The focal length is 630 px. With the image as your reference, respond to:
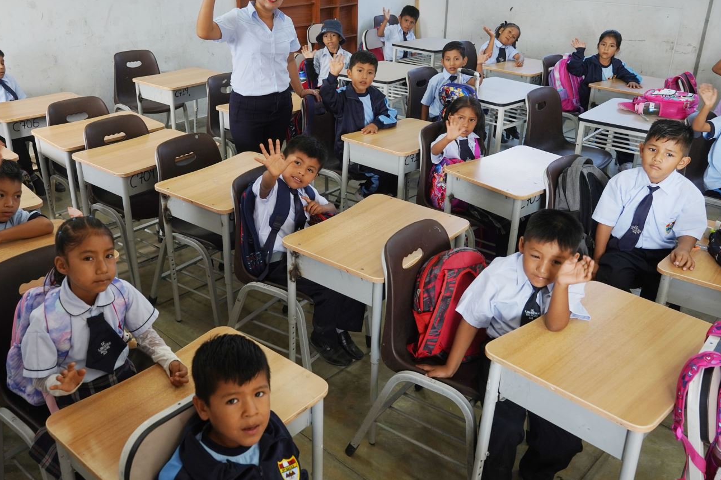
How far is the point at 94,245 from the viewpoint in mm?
1692

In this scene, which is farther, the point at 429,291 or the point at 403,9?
the point at 403,9

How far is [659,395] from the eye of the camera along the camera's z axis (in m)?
1.58

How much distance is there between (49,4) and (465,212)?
3.97 meters

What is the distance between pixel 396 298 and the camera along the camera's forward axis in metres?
1.99

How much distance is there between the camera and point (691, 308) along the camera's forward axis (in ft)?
7.73

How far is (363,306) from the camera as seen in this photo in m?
2.67

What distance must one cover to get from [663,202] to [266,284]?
64.2 inches

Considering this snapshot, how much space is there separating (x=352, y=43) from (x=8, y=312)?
667cm

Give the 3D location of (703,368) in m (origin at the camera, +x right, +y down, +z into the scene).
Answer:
(0.77, 0.29, 1.49)

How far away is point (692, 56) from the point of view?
6.37 metres

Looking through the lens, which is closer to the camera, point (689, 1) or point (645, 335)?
point (645, 335)

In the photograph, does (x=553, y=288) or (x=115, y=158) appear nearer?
(x=553, y=288)

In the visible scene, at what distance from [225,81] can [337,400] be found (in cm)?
287

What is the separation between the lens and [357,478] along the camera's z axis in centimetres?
224

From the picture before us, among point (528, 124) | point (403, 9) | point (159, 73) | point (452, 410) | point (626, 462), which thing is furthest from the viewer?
point (403, 9)

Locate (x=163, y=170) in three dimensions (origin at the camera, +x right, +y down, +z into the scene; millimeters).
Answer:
(-947, -335, 2957)

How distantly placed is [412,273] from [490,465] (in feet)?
2.00

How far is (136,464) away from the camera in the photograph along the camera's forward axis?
1192mm

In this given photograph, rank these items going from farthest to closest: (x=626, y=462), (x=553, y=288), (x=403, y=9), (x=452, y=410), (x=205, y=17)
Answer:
(x=403, y=9) > (x=205, y=17) > (x=452, y=410) > (x=553, y=288) > (x=626, y=462)

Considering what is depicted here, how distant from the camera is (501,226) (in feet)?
10.5

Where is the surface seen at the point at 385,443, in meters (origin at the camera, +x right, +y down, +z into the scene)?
(0.09, 0.76, 2.40)

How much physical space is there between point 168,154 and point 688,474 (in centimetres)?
241
